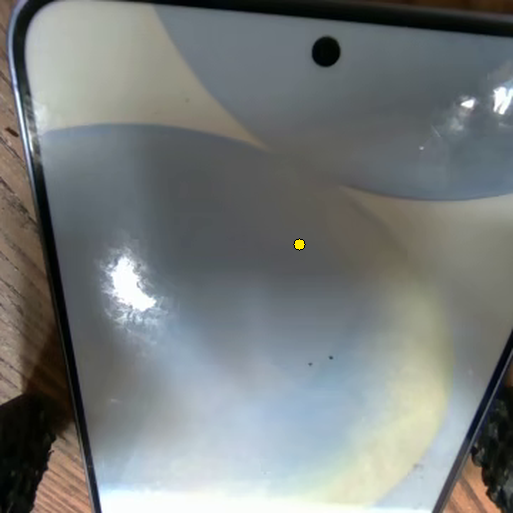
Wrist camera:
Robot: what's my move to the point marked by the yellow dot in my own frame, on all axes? 5 mm to the right, 44 mm up and 9 mm back
